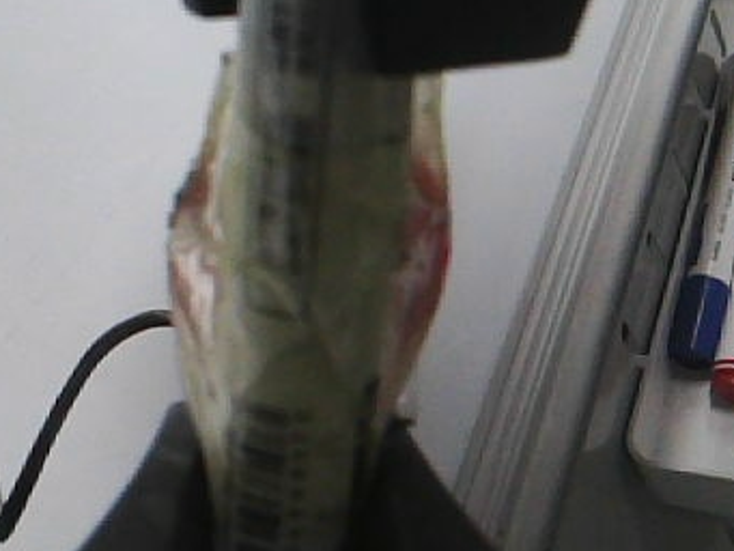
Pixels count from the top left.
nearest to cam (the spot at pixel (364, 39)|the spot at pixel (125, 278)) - the spot at pixel (364, 39)
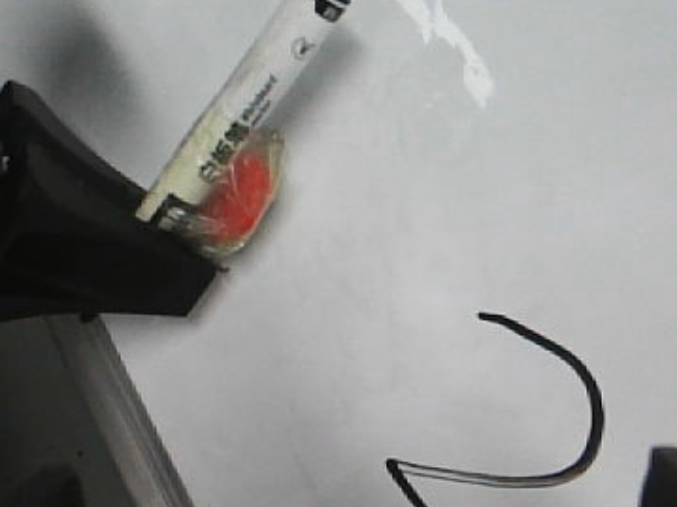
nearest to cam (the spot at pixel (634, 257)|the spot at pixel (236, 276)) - the spot at pixel (634, 257)
